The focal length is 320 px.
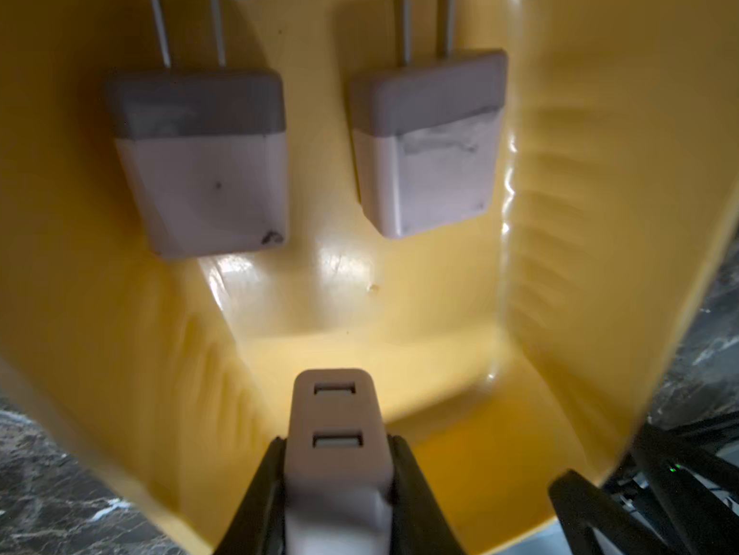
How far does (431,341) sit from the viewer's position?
165 mm

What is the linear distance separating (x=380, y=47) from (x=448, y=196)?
4.7cm

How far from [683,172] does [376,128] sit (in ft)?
0.25

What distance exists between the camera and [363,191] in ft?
0.34

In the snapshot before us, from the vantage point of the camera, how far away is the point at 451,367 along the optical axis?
0.588 feet

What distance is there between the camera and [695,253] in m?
0.09

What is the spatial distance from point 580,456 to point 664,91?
0.14 metres

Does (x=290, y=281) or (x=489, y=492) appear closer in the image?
(x=290, y=281)

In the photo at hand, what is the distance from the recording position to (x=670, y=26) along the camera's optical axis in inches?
3.12

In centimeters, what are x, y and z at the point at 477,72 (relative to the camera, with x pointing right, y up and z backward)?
(2.6, 4.8, -8.2)

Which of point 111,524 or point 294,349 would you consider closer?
point 294,349

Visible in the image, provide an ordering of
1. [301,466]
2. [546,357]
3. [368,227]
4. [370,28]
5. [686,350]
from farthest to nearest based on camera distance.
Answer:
[686,350] > [546,357] > [368,227] > [370,28] > [301,466]

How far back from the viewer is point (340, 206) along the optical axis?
117mm

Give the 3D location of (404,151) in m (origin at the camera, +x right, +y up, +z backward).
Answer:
(0.009, 0.031, -0.084)

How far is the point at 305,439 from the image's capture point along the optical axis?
0.08 m

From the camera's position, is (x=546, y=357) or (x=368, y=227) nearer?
(x=368, y=227)

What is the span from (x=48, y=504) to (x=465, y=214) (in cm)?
23.3

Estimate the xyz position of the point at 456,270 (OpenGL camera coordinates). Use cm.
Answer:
(3.7, 0.3, -14.7)

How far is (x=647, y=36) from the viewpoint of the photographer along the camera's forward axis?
0.276 feet

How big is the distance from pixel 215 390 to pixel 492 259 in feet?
0.42

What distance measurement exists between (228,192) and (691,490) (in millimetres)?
219

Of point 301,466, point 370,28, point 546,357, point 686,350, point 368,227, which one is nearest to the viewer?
point 301,466

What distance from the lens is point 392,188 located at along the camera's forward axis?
0.289 feet
